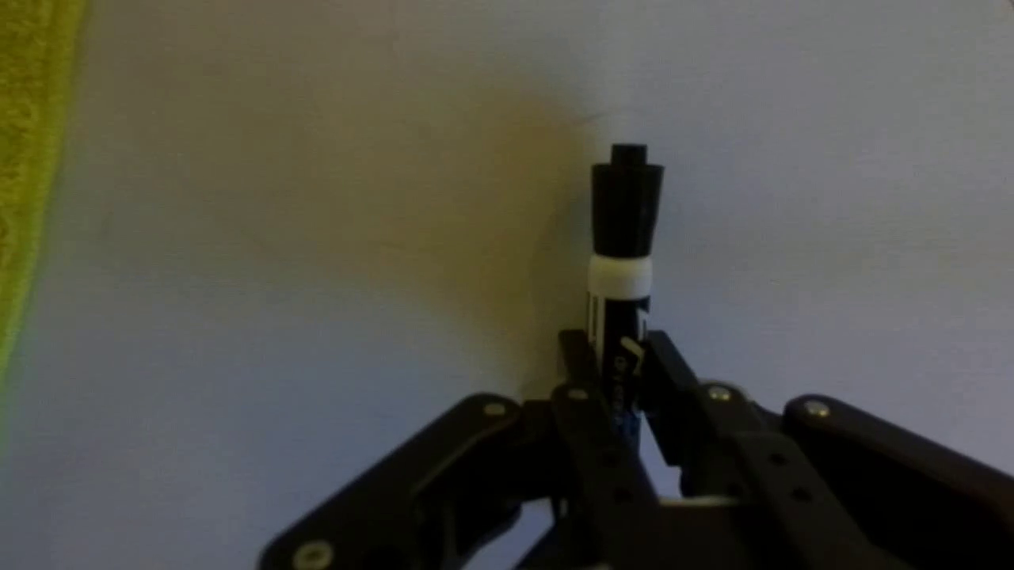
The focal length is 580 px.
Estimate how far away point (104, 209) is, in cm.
16.5
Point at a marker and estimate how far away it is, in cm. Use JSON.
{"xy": [622, 279], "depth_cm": 14.9}
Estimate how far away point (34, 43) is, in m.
0.151
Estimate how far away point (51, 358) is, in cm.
17.6
